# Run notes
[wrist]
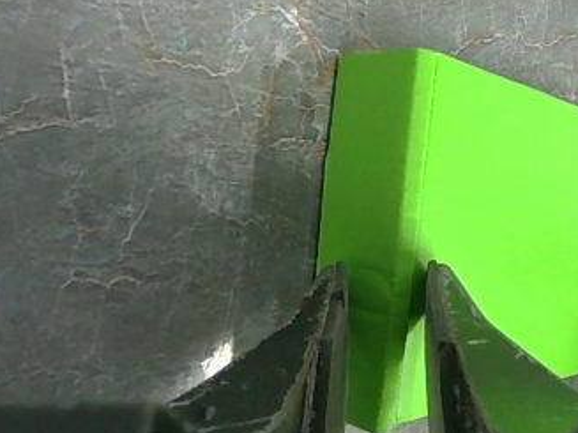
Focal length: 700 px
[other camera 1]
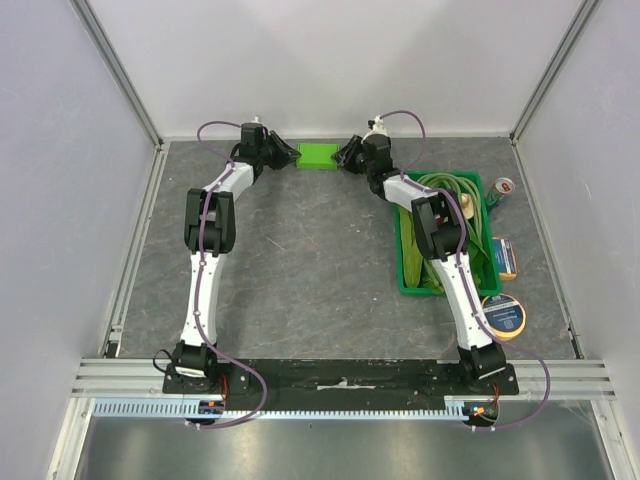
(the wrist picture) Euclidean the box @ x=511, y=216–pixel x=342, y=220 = 0.048 m
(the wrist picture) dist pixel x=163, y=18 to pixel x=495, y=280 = 0.098 m
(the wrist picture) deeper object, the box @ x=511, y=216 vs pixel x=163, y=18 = The box @ x=511, y=216
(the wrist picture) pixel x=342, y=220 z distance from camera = 0.151 m
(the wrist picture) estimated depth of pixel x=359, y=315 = 0.147 m
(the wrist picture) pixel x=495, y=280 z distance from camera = 0.168 m
